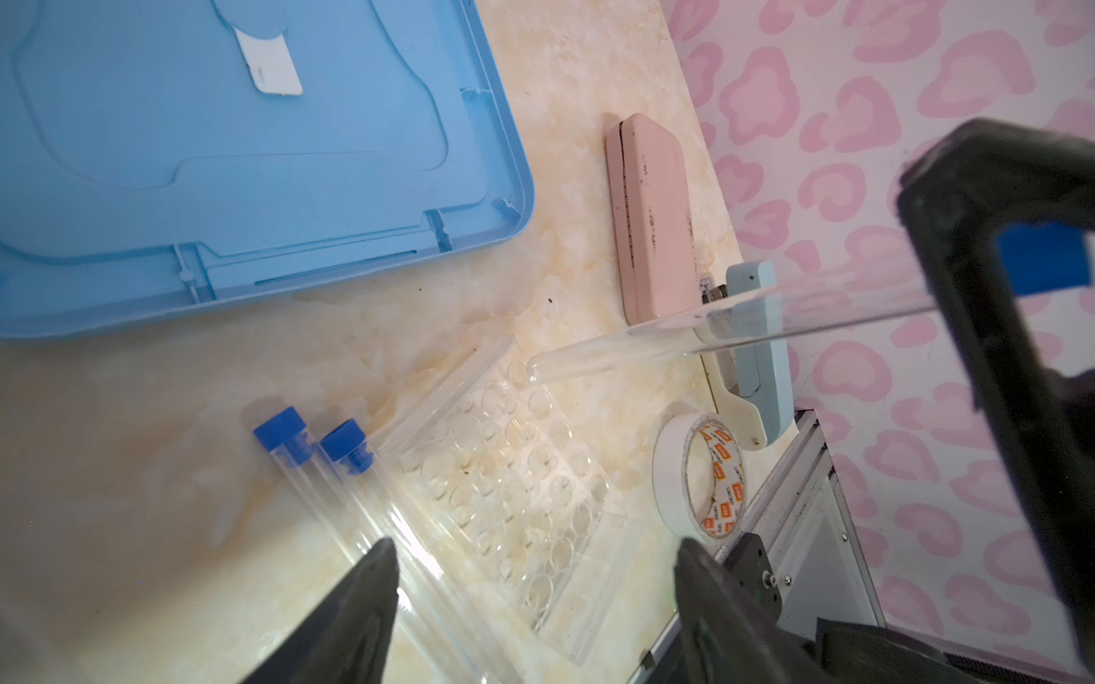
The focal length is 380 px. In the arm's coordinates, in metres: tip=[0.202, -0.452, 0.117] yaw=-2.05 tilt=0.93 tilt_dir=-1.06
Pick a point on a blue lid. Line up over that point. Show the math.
Blue lid: pixel (344, 445)
Going straight down, the gripper lands at: (391, 511)
Gap right in the picture ≈ -0.025 m
Gap up in the picture ≈ 0.027 m
Picture right, in the arm's axes = (cos(yaw), sin(yaw)) = (cos(-2.05), sin(-2.05)) = (-0.461, -0.887)
Picture up, in the arm's axes = (-sin(yaw), cos(yaw)) = (0.887, -0.461)
Move = gap right × picture right + gap up × picture up = -0.025 × (-0.461, -0.887) + 0.027 × (0.887, -0.461) = (0.035, 0.010) m
Goal = tip + move = (0.202, -0.452) + (0.035, 0.010) = (0.237, -0.442) m
Length of the move = √(0.035² + 0.010²) = 0.036 m
Already lined up (within 0.02 m)? 0.036 ≥ 0.02, so no
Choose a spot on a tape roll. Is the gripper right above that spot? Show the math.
Tape roll: pixel (697, 426)
Going straight down, the gripper lands at: (391, 511)
Gap right in the picture ≈ 0.213 m
Gap up in the picture ≈ 0.042 m
Picture right, in the arm's axes = (cos(yaw), sin(yaw)) = (cos(-2.05), sin(-2.05)) = (-0.461, -0.887)
Picture up, in the arm's axes = (-sin(yaw), cos(yaw)) = (0.887, -0.461)
Move = gap right × picture right + gap up × picture up = 0.213 × (-0.461, -0.887) + 0.042 × (0.887, -0.461) = (-0.061, -0.208) m
Goal = tip + move = (0.202, -0.452) + (-0.061, -0.208) = (0.141, -0.660) m
Length of the move = √((-0.061)² + (-0.208)²) = 0.217 m
Lined up (within 0.02 m)? 0.217 ≥ 0.02, so no
